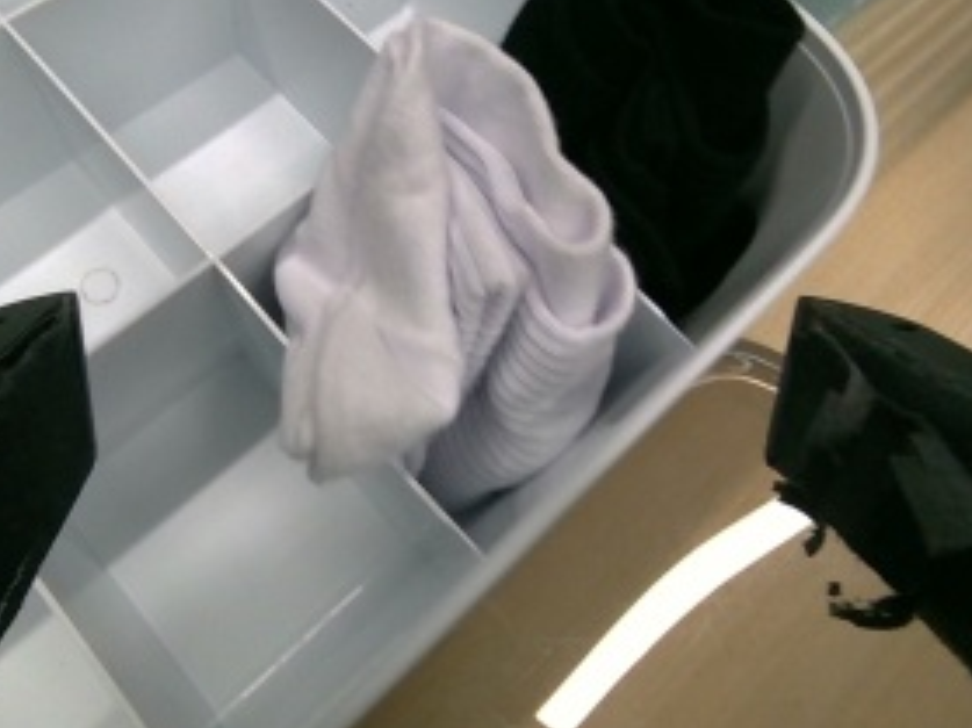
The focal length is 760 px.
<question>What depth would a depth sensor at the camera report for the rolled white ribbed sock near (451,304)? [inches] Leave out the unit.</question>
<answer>5.4</answer>
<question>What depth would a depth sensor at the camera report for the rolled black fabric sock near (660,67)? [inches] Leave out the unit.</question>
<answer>6.3</answer>
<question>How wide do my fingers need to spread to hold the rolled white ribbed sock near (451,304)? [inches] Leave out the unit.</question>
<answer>2.6</answer>
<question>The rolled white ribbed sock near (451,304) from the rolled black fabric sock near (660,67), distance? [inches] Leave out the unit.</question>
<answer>2.9</answer>
